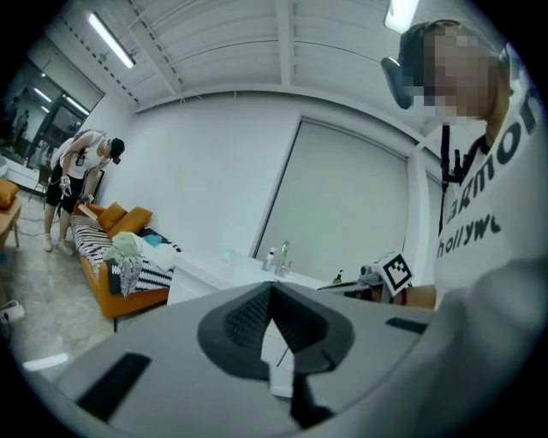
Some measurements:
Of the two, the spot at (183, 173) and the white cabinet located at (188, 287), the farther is the spot at (183, 173).
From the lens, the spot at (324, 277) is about 107.6 centimetres away.
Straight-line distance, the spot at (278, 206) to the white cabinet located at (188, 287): 95.3 centimetres.
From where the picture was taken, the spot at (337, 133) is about 131.9 centimetres away.
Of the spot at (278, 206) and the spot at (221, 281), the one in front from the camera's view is the spot at (221, 281).
